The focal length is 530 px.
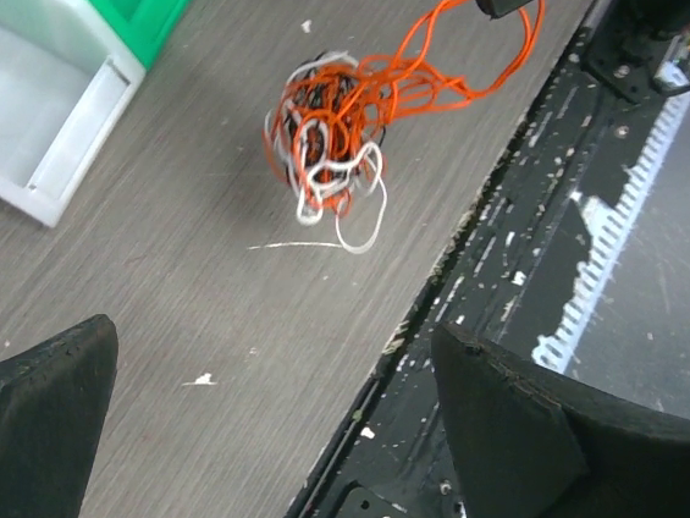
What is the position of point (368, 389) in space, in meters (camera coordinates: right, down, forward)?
(0.016, 0.096, 0.392)

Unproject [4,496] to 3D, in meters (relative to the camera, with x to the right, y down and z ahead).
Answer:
(-0.058, 0.040, 0.082)

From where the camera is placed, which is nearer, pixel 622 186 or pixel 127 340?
pixel 127 340

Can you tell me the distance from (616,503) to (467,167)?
1.303ft

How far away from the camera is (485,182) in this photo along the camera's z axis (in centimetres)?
47.0

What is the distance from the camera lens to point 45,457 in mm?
97

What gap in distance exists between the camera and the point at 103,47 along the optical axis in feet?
1.001

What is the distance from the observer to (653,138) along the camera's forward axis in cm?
52.3

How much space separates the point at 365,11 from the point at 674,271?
1.171ft

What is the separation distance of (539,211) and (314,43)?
0.234m

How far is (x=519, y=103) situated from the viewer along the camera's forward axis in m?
0.478

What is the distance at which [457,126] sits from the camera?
0.452 meters

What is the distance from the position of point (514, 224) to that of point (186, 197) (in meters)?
0.269

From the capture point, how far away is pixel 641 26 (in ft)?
1.712

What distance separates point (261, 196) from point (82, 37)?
155 millimetres

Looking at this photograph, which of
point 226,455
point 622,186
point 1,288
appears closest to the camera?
point 1,288

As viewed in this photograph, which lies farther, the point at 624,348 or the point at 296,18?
the point at 624,348

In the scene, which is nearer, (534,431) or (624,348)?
(534,431)

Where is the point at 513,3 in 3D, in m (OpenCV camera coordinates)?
(0.058, -0.090, 0.194)

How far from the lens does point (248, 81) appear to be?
39.1cm

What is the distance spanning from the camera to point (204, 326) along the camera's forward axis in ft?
1.167

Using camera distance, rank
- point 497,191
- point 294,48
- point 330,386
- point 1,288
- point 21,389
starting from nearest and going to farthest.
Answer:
point 21,389 < point 1,288 < point 330,386 < point 294,48 < point 497,191

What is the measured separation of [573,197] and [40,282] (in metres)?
0.429
